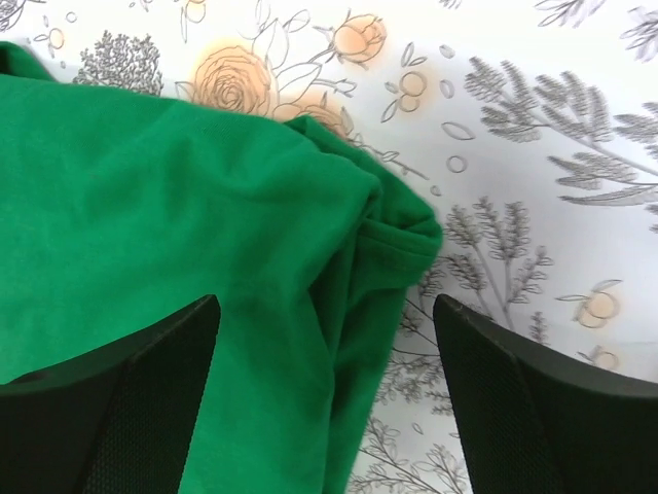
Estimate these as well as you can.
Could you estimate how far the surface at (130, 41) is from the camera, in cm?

17.7 centimetres

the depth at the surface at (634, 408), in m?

0.052 metres

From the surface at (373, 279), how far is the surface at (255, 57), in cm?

9.9 centimetres

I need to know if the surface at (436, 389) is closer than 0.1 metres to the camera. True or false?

false

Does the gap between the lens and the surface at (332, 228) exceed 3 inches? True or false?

true

